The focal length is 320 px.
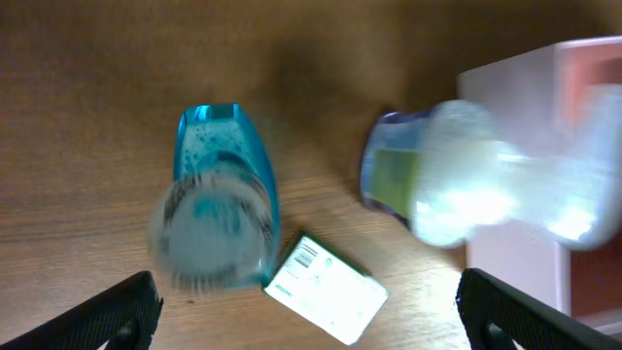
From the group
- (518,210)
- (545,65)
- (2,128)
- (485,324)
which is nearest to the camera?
(485,324)

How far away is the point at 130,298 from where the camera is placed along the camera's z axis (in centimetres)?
8.1

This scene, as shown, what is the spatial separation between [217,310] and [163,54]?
205 millimetres

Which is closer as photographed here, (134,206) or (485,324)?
(485,324)

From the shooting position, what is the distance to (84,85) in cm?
22.5

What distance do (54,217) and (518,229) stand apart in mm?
341

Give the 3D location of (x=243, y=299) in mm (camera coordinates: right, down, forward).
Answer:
(-58, 103, 262)

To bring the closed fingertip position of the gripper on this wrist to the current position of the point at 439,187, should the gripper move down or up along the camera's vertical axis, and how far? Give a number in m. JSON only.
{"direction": "up", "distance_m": 0.028}

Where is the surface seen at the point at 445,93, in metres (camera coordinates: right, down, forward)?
(0.116, -0.071, 0.274)

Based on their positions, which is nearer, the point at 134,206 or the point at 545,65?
the point at 545,65

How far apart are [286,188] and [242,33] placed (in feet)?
0.41

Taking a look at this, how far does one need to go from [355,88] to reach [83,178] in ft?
0.72

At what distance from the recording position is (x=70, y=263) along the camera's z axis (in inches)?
9.28

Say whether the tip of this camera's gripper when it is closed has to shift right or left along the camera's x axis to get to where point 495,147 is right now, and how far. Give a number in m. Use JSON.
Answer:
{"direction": "right", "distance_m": 0.091}

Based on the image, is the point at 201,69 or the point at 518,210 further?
the point at 201,69

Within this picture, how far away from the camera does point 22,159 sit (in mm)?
223

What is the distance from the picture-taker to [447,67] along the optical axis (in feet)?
0.89

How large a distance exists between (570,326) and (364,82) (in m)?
0.23

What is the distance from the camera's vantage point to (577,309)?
0.22m

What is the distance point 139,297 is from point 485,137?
0.535 ft

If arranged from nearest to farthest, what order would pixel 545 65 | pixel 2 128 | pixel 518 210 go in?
pixel 518 210
pixel 545 65
pixel 2 128

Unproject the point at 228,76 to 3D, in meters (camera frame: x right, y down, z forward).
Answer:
(-0.064, -0.076, 0.241)

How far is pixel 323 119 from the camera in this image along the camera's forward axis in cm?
25.8

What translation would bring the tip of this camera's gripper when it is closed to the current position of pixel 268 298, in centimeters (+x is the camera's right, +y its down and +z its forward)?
(-3.6, 7.0, 17.1)

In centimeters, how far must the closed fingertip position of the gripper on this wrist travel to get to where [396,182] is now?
11.1

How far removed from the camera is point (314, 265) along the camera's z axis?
24.1 cm

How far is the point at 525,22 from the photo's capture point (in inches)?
11.02
